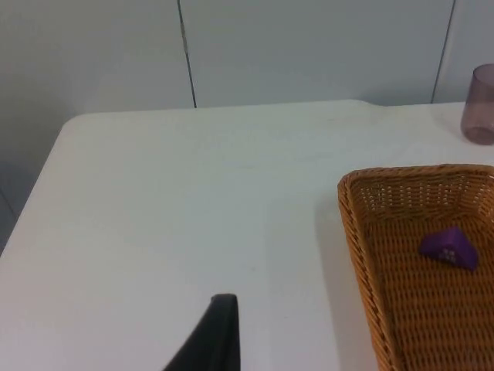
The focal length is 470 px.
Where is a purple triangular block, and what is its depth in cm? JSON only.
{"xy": [448, 245], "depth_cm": 51.6}
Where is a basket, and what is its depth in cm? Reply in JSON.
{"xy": [429, 308], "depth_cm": 48.9}
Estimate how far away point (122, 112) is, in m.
0.837
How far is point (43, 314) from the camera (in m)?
0.513
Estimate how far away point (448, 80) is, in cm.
80.9
